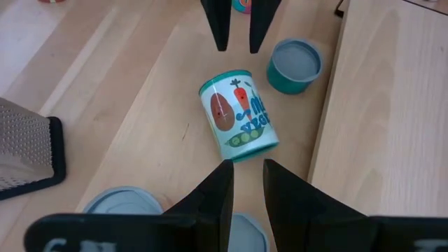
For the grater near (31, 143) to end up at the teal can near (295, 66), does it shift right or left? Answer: Right.
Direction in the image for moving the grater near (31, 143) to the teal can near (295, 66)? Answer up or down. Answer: Up.
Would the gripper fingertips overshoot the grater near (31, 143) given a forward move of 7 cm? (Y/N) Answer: N.
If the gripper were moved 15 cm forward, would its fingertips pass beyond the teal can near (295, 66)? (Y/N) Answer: N.
